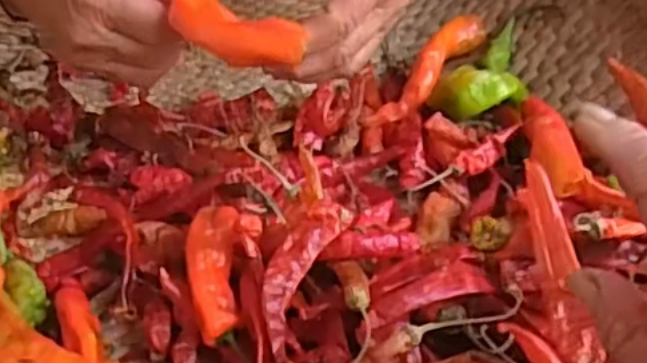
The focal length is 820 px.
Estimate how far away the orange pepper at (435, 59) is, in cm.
57.9
